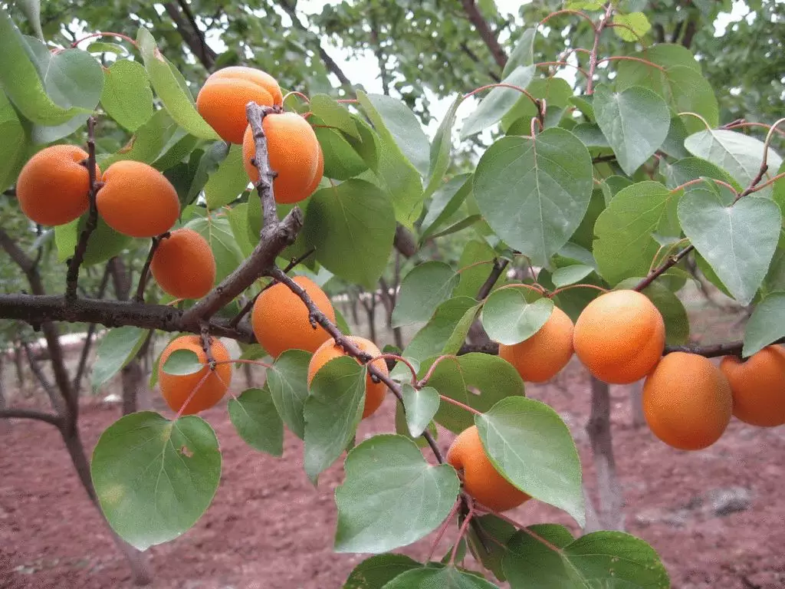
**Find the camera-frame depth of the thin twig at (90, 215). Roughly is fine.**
42 centimeters.

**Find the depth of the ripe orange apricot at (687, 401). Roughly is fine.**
40 centimeters.

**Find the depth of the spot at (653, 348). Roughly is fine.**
41 centimeters.

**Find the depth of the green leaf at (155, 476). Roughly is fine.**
39 centimeters.

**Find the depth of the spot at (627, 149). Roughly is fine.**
44 centimeters.

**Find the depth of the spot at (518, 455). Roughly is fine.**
34 centimeters.

